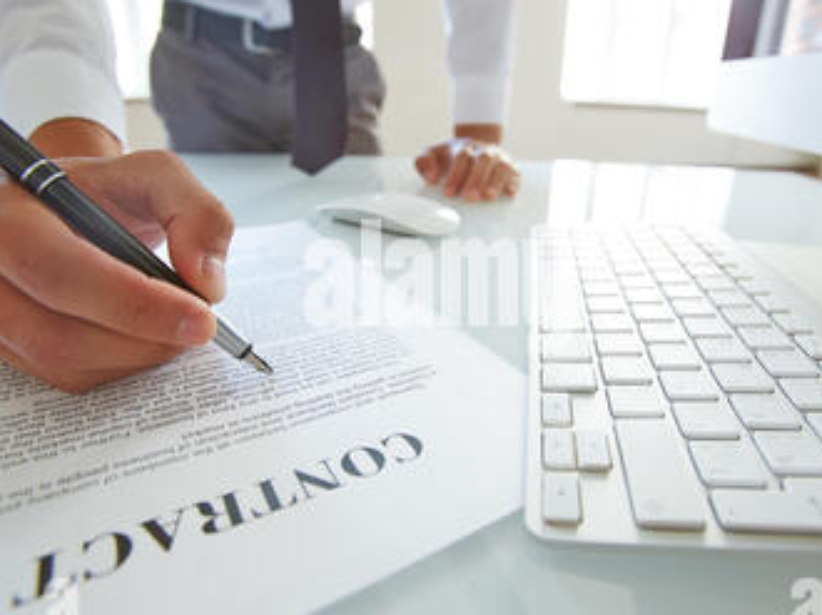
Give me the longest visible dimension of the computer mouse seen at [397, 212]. approx. 11.4 cm
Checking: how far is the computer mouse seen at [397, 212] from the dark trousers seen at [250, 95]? approx. 46.7 cm
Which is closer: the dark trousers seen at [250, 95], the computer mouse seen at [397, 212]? the computer mouse
